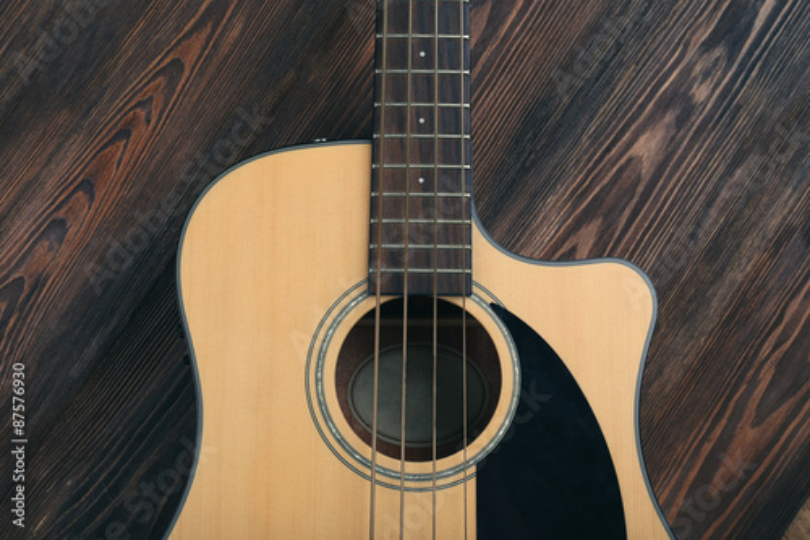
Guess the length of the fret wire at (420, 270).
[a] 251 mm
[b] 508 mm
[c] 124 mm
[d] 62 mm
[d] 62 mm
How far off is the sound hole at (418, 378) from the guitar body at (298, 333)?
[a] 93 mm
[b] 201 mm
[a] 93 mm
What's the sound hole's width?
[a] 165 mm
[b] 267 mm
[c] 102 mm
[c] 102 mm
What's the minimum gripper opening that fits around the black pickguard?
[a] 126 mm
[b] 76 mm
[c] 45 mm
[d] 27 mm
[b] 76 mm
